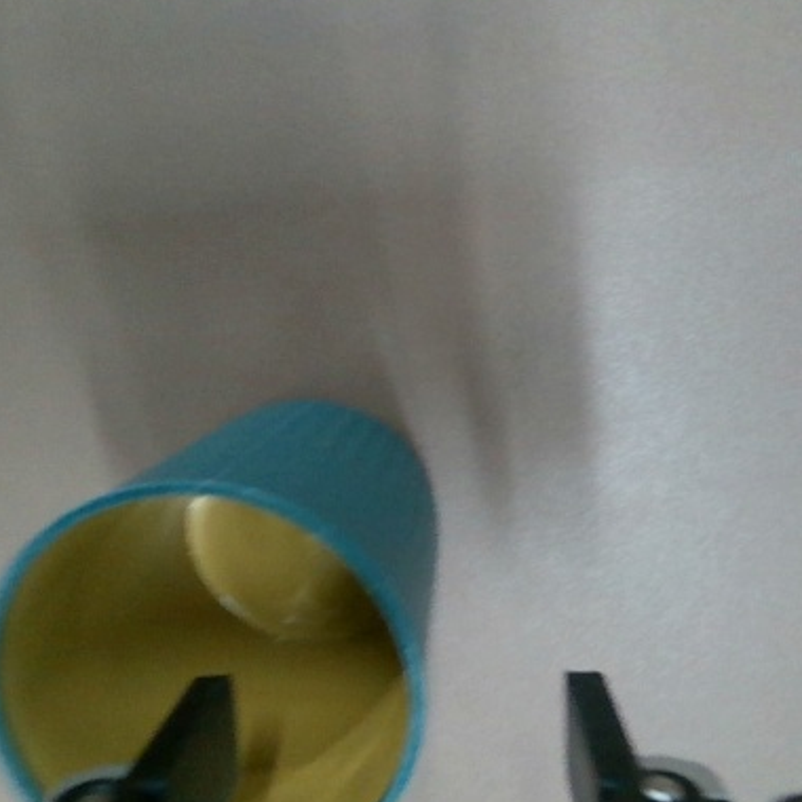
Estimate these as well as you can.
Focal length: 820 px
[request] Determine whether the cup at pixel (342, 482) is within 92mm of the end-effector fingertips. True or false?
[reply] true
